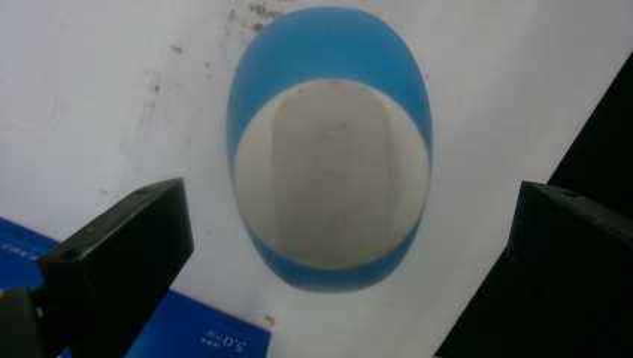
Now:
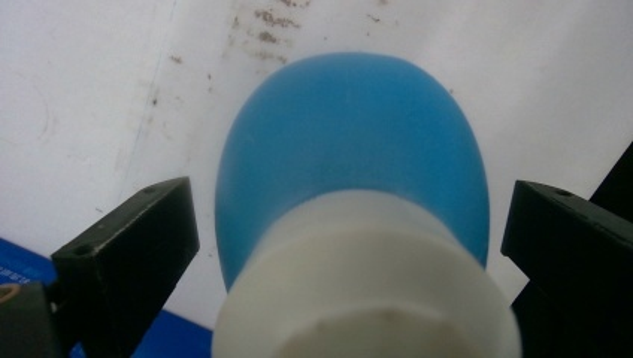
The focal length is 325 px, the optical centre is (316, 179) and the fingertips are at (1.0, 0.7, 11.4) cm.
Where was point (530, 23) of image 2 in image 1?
[496, 14]
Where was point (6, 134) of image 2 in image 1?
[16, 120]
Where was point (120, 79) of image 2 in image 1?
[125, 68]
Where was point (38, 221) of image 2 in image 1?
[44, 203]
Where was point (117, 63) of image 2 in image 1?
[122, 53]
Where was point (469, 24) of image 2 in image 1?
[442, 15]
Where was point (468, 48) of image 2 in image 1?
[441, 37]
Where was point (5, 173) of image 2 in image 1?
[13, 157]
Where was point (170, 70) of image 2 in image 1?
[172, 59]
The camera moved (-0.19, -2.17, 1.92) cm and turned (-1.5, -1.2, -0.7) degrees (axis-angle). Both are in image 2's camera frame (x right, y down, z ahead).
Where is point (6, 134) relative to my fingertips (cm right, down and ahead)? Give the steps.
Match in image 1: (16, 120)
Lens distortion: small
Corrected for the turn = (16, 120) rotated by (1.5, 1.2, 0.7) degrees = (28, 109)
Disparity in y = 109 - 134 = -25 px
Pixels from centre = 109 - 179 = -70 px
Depth = (focal length * move down - pixels from centre * move ahead) / disparity = (325 * (-2.17) - (-70) * 1.92) / (-25) = (-705.25 - (-134.4)) / (-25) = -570.85 / (-25) = 22.8 cm
Right of the camera: about -22.0 cm
Down from the camera: about -3.1 cm
From the fingertips = (right, down, depth) - fingertips = (-22.0, -3.1, 22.8) - (1.0, 0.7, 11.4) = (-23.0, -3.8, 11.4) cm
Between the fingers? no
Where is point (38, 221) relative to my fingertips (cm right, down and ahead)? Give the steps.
Match in image 1: (44, 203)
Lens distortion: small
Corrected for the turn = (44, 203) rotated by (1.5, 1.2, 0.7) degrees = (56, 191)
Disparity in y = 191 - 221 = -30 px
Pixels from centre = 191 - 179 = 12 px
Depth = (focal length * move down - pixels from centre * move ahead) / disparity = (325 * (-2.17) - 12 * 1.92) / (-30) = (-705.25 - 23.04) / (-30) = -728.29 / (-30) = 24.3 cm
Right of the camera: about -21.1 cm
Down from the camera: about 3.2 cm
From the fingertips = (right, down, depth) - fingertips = (-21.1, 3.2, 24.3) - (1.0, 0.7, 11.4) = (-22.1, 2.5, 12.9) cm
Between the fingers? no
